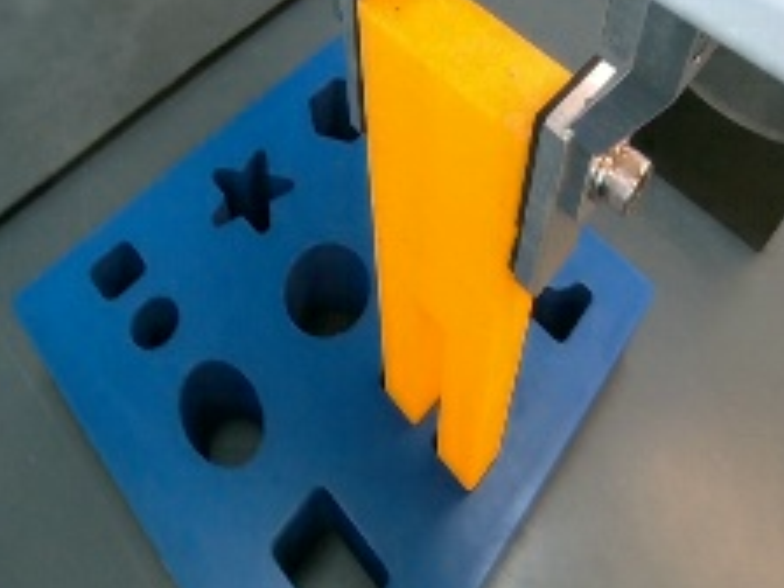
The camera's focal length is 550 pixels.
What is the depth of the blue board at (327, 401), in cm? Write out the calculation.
Physical size ≈ 23.0 cm
Edge pixels: (100, 231), (509, 537)
Apparent size = √((509 − 100)² + (537 − 231)²) = 511 px
Depth = focal length × physical size / apparent size = 550 × 23.0 / 511 = 24.8 cm
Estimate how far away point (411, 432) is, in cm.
24.2
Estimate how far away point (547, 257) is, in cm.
12.6
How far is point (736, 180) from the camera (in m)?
0.35
